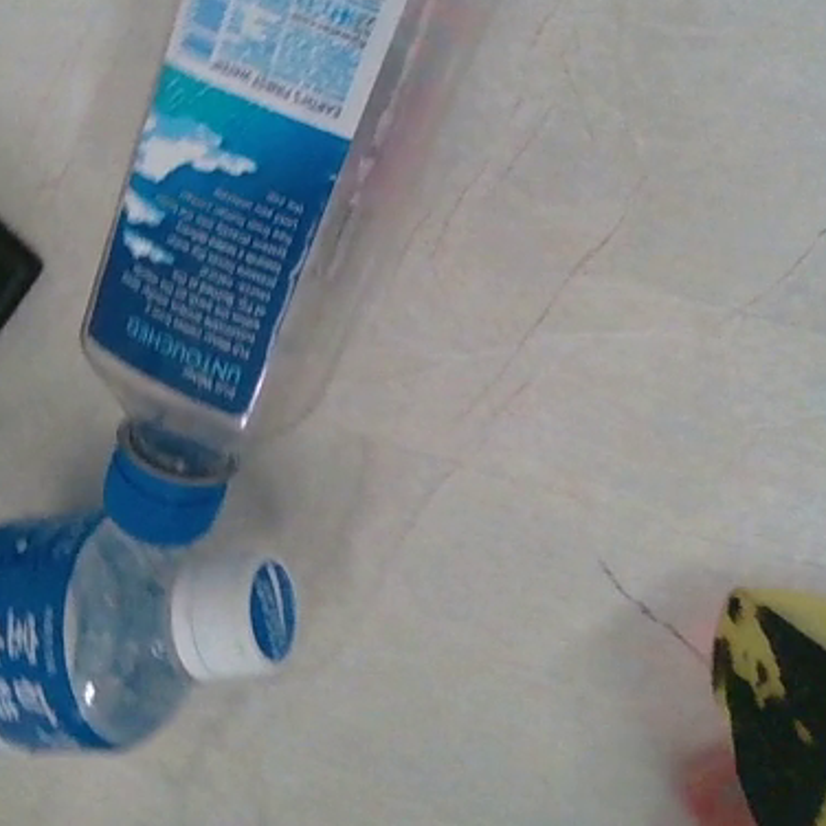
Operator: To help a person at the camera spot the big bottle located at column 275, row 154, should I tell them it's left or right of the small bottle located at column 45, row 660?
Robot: right
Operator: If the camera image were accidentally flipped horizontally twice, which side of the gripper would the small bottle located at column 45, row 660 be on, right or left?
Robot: left
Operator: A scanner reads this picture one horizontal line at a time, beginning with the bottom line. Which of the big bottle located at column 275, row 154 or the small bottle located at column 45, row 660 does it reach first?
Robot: the small bottle
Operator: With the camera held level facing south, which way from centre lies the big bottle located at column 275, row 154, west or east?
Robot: east
